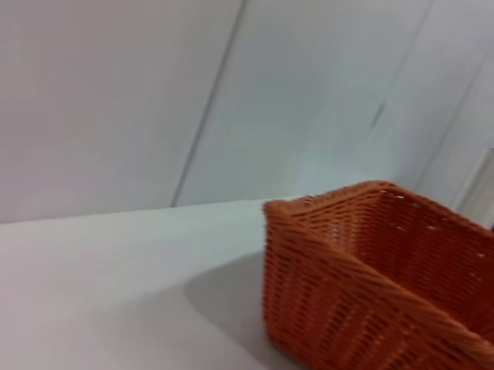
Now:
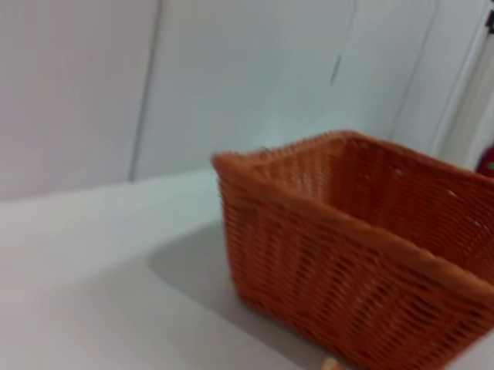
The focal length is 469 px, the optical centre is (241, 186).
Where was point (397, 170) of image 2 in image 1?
[429, 225]
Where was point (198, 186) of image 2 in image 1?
[234, 217]
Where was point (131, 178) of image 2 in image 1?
[173, 202]
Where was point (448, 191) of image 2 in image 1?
[479, 253]
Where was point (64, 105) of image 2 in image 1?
[126, 133]
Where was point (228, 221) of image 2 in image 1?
[268, 265]
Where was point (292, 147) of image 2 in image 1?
[333, 195]
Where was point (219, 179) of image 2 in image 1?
[267, 227]
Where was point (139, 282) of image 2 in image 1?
[178, 310]
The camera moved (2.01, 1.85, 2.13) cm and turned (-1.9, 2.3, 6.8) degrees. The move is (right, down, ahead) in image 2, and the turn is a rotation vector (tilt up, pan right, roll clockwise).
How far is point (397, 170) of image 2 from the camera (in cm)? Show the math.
Same point in image 1: (429, 225)
Lens distortion: small
Corrected for the turn = (429, 225) rotated by (1.9, -2.3, -6.8) degrees = (410, 188)
Disparity in y = 188 - 170 = 18 px
Pixels from centre = 188 - 186 = 2 px
Depth = (focal length × move down - pixels from centre × move ahead) / disparity = (469 × 1.85 - 2 × 2.13) / 18 = (867.65 - 4.26) / 18 = 863.39 / 18 = 48.0 cm
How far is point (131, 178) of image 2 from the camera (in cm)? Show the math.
Same point in image 1: (173, 202)
Lens distortion: small
Corrected for the turn = (173, 202) rotated by (1.9, -2.3, -6.8) degrees = (155, 196)
Disparity in x = 155 - 131 = 24 px
Pixels from centre = 155 - 241 = -86 px
Depth = (focal length × move right - pixels from centre × move ahead) / disparity = (469 × 2.01 - (-86) × 2.13) / 24 = (942.69 - (-183.18)) / 24 = 1125.87 / 24 = 46.9 cm
